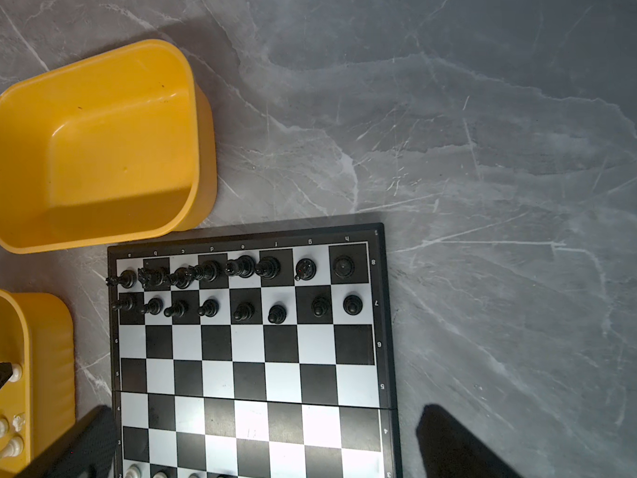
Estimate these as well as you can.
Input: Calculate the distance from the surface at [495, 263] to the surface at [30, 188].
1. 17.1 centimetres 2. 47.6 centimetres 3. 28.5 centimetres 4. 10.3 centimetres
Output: 2
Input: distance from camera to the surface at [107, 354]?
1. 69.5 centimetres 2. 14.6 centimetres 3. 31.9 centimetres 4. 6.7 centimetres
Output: 3
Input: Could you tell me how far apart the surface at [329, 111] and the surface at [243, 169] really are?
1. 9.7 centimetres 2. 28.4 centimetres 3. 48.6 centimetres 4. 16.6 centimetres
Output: 1
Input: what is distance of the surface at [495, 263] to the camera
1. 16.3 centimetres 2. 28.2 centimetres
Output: 2
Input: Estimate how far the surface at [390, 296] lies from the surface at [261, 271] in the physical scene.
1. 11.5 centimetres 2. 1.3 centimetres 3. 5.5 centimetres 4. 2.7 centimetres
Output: 1
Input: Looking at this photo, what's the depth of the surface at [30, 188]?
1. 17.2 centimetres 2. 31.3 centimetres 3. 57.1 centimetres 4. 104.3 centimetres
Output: 2
